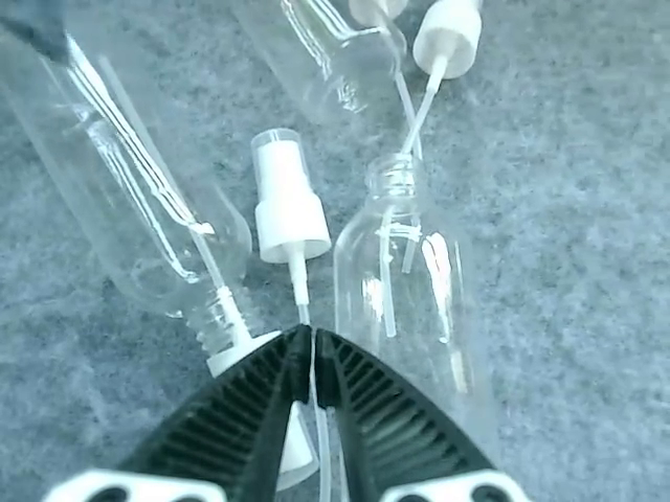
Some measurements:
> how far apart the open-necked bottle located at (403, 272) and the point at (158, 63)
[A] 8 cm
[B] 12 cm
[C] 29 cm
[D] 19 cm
[B] 12 cm
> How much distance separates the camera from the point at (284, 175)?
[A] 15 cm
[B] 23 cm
[A] 15 cm
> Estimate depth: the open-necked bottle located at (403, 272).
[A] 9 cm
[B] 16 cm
[B] 16 cm
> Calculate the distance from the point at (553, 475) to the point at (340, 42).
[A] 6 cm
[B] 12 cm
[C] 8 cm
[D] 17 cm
[D] 17 cm
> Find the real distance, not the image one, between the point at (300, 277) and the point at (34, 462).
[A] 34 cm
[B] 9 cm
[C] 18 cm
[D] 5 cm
[B] 9 cm
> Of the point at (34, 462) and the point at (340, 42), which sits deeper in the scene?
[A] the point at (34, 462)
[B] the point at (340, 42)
[B] the point at (340, 42)
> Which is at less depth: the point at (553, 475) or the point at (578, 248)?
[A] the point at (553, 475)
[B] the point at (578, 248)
[A] the point at (553, 475)
